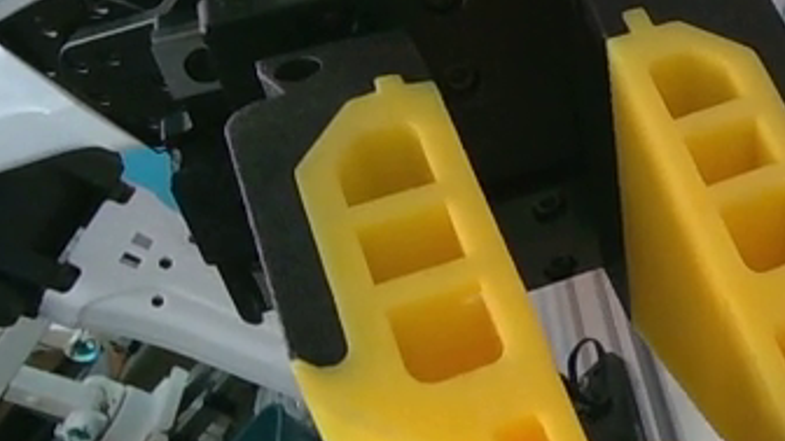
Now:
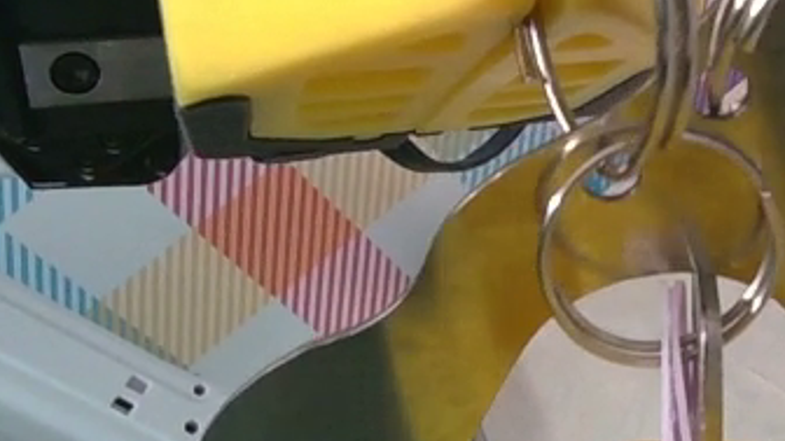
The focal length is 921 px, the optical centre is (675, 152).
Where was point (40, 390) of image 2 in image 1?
[260, 347]
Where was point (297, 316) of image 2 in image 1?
hidden
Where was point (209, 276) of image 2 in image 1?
hidden
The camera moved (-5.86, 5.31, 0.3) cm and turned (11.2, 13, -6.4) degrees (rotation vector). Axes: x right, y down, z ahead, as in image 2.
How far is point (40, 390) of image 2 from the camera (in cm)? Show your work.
Same point in image 1: (260, 347)
Lens distortion: too large to triangulate
Depth ≈ 37.3 cm
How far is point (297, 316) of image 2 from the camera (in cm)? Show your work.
Same point in image 1: hidden, so can't triangulate
Depth ≈ 74.7 cm
